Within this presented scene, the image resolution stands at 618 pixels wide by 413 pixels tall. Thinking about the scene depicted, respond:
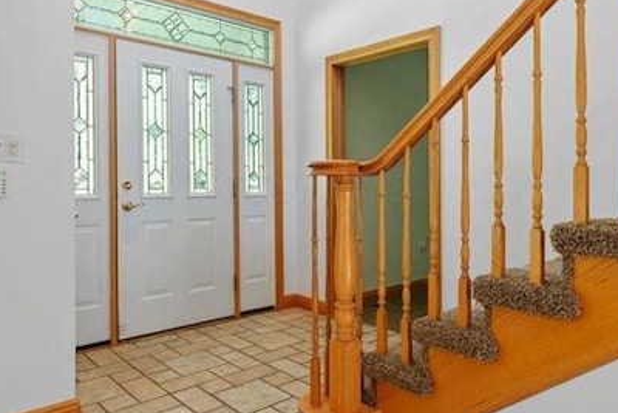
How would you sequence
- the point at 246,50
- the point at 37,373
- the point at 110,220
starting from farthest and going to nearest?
the point at 246,50 > the point at 110,220 > the point at 37,373

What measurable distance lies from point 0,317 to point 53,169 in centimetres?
63

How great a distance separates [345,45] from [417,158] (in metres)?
1.38

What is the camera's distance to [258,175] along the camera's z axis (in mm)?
3846

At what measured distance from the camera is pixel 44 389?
2113 mm

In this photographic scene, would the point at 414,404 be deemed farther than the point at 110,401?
No

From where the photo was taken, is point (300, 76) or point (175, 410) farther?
point (300, 76)

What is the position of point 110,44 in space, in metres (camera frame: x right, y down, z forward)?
(-1.26, -1.03, 3.07)

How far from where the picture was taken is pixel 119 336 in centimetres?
318

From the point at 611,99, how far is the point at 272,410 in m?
2.11

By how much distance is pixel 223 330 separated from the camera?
3466 mm

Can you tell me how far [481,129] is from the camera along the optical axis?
275 centimetres

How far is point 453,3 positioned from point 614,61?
990 millimetres

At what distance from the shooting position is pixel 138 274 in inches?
128

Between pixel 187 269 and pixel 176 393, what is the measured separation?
44.5 inches

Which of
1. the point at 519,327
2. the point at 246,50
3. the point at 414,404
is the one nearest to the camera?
the point at 519,327

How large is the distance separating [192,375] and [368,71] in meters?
2.75

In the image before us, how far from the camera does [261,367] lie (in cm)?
281

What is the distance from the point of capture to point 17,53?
6.48 ft

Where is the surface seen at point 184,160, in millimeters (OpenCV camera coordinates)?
(-867, -328, 3412)

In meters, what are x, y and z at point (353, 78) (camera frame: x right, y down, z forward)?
(0.36, -1.05, 3.95)

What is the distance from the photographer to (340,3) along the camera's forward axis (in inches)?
139
